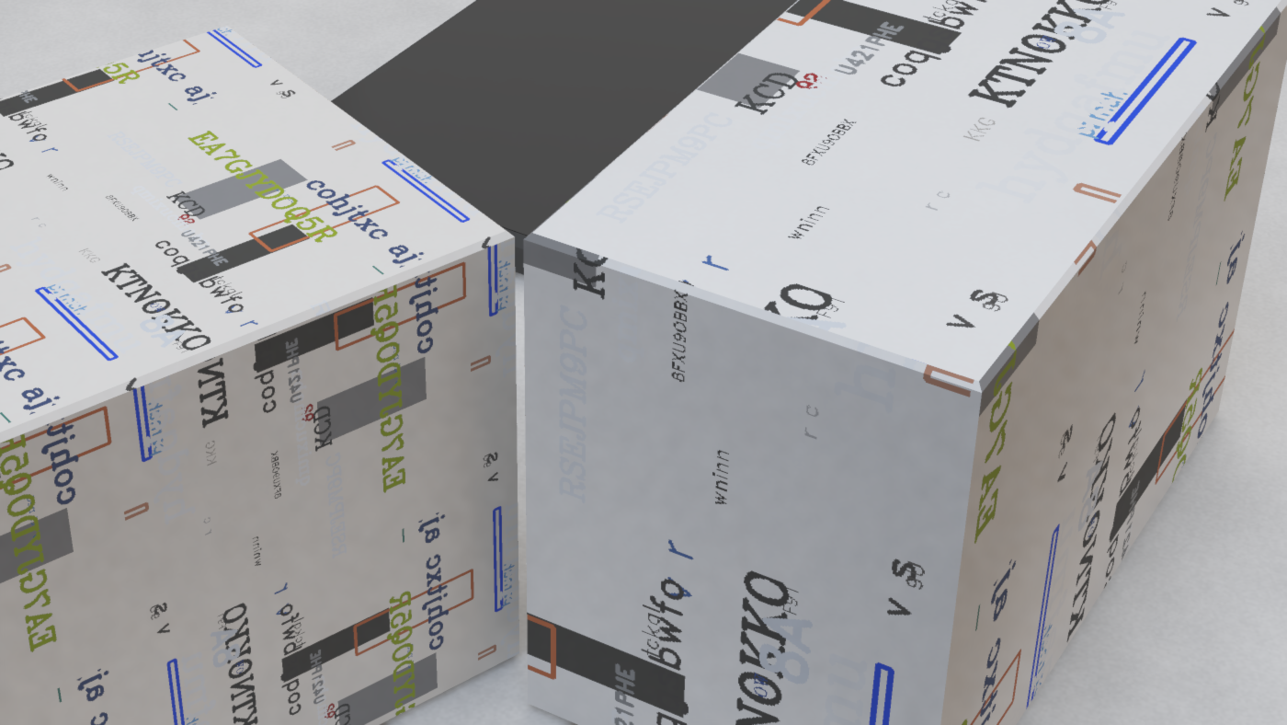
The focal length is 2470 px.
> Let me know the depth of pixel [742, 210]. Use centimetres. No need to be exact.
About 31 cm.
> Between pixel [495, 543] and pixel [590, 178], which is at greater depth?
Pixel [590, 178].
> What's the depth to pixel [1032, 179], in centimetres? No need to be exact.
About 31 cm.
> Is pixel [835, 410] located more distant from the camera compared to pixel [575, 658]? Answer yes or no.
No.
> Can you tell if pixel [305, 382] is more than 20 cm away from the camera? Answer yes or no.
Yes.
